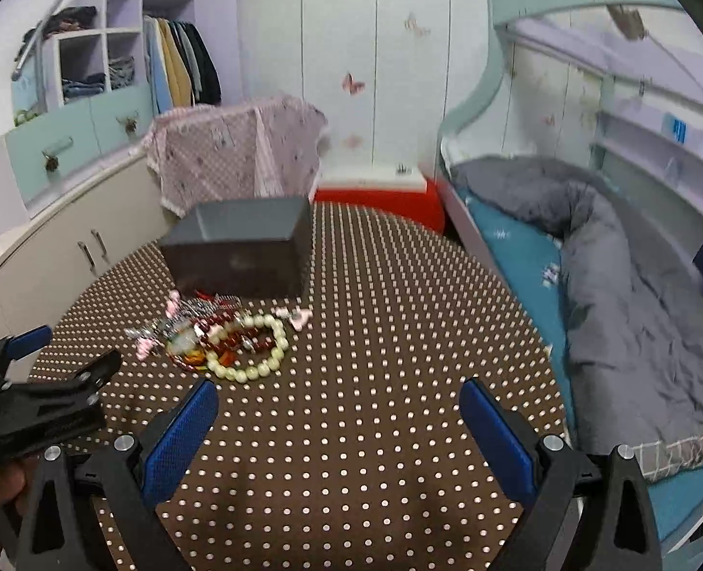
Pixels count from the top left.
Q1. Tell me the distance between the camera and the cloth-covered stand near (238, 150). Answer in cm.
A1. 92.8 cm

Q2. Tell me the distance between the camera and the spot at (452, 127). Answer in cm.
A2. 146.7 cm

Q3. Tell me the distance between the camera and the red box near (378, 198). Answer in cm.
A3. 144.7 cm

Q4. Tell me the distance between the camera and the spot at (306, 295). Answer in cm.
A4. 29.3 cm

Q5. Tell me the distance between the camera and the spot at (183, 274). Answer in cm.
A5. 27.1 cm

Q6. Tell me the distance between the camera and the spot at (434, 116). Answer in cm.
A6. 146.1 cm

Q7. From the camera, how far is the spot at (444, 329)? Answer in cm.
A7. 25.6 cm

